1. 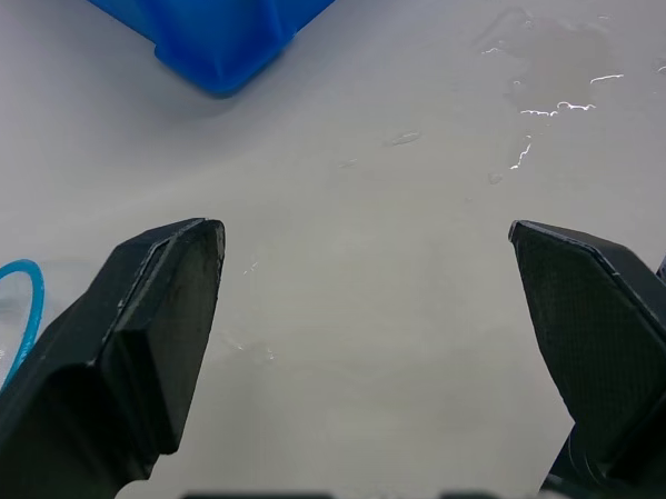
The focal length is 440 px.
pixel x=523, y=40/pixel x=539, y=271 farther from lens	pixel x=523, y=40
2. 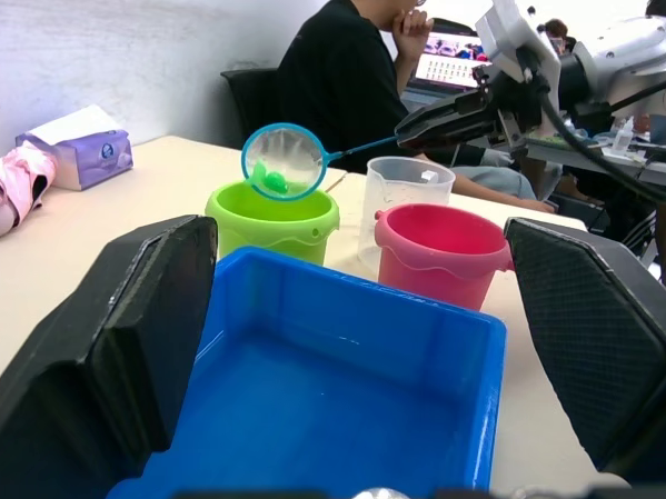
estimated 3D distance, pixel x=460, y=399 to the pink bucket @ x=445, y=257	10.0cm
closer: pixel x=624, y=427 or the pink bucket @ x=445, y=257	pixel x=624, y=427
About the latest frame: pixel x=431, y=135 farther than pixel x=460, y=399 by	8.8cm
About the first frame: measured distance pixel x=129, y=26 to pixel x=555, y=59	20.6cm
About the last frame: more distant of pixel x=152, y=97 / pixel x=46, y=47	pixel x=152, y=97
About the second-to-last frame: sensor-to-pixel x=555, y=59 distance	18.3cm
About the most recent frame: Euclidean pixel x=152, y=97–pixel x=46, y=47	22.3cm
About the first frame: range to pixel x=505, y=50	18.9cm
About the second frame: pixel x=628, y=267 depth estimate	6.6cm
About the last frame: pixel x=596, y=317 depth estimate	6.7cm
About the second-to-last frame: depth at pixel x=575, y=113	16.8cm
